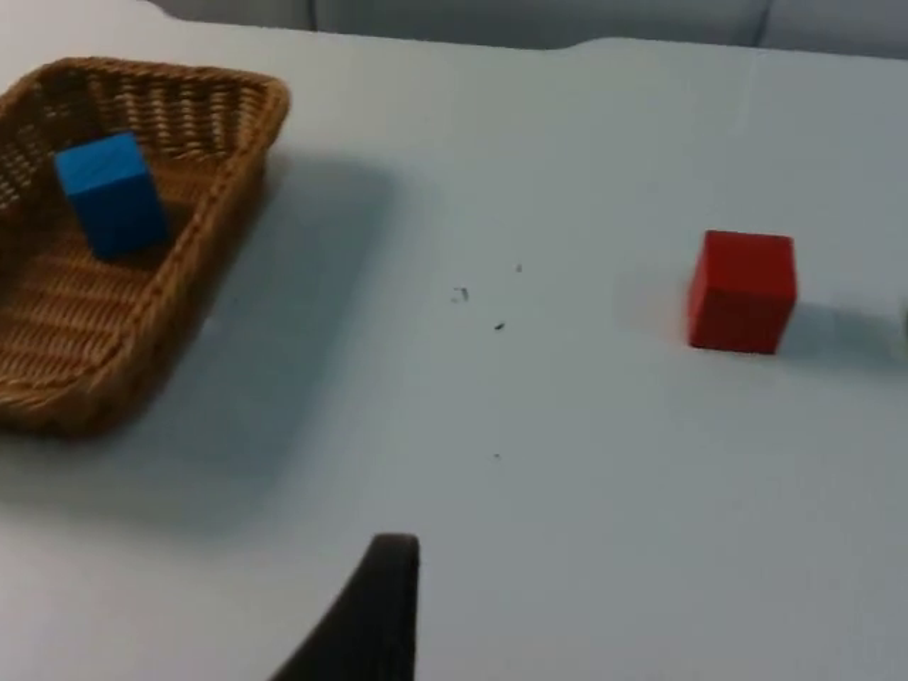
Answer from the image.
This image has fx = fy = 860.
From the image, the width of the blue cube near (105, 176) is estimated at 0.051 m.
